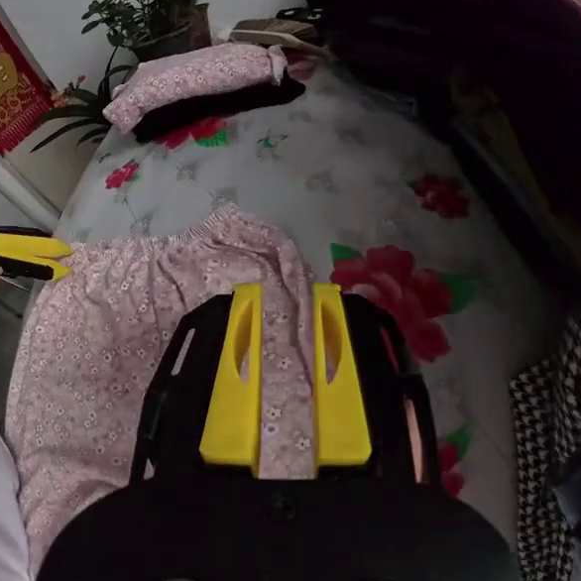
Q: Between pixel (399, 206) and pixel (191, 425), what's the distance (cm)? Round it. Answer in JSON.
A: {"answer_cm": 23}
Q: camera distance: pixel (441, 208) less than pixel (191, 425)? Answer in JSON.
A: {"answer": false}
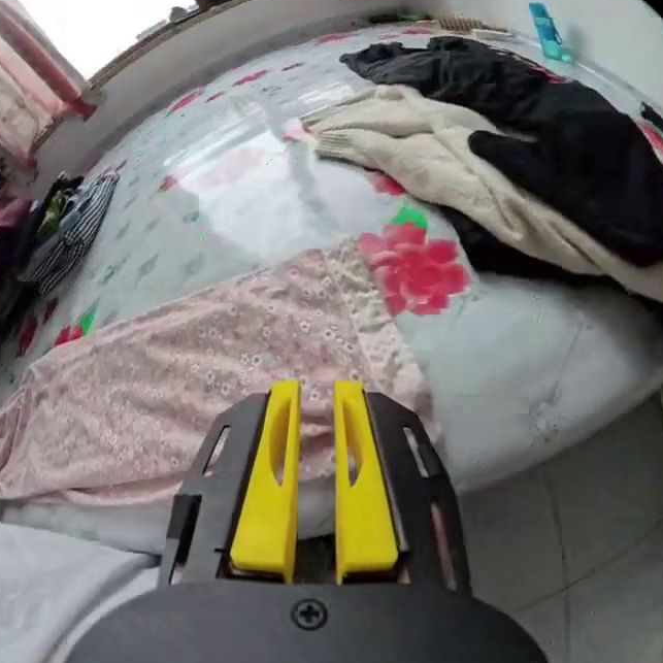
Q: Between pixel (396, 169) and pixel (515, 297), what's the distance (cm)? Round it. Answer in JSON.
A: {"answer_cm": 18}
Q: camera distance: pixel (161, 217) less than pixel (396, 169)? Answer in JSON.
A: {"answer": false}
